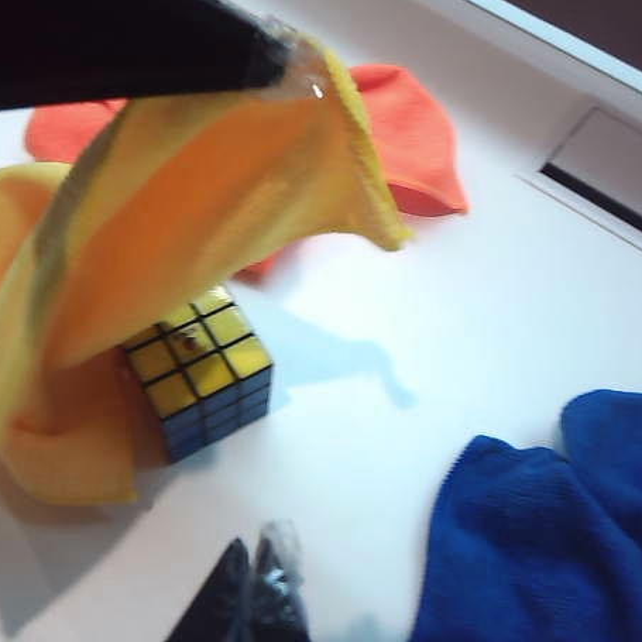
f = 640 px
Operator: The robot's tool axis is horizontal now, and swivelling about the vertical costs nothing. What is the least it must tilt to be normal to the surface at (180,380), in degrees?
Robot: 89°.
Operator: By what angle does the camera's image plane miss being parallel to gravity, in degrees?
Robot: 59°.
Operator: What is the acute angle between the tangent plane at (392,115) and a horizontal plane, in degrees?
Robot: 8°.
